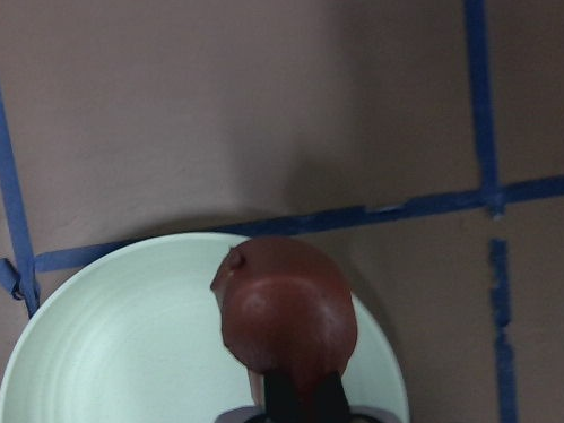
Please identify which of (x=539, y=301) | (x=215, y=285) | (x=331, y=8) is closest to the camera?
(x=215, y=285)

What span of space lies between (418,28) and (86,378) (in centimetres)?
24.4

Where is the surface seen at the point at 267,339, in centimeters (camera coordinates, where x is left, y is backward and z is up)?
(0.4, -15.2, -3.7)

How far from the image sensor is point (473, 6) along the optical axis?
0.26 meters

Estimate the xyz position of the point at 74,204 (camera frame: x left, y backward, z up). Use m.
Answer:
(0.107, -0.265, 0.004)

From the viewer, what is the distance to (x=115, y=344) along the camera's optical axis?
26.9 cm

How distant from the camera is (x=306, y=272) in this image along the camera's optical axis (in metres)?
0.16

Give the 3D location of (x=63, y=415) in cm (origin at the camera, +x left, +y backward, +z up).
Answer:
(11.4, -27.1, -10.7)

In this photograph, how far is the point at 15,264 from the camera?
0.880ft

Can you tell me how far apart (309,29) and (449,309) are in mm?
159

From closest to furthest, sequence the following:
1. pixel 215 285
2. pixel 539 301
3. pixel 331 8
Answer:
pixel 215 285 < pixel 331 8 < pixel 539 301

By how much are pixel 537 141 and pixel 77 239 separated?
238 millimetres

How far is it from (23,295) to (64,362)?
4.2cm

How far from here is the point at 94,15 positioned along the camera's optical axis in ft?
0.83

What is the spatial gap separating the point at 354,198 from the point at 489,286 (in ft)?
0.28

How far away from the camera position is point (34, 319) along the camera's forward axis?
0.792 ft

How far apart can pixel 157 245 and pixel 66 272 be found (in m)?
0.06

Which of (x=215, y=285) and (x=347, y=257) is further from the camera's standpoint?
(x=347, y=257)

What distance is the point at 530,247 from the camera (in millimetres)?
274

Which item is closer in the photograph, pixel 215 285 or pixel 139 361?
pixel 215 285

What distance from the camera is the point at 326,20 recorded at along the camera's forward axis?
0.26 metres

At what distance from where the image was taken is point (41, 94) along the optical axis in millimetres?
257
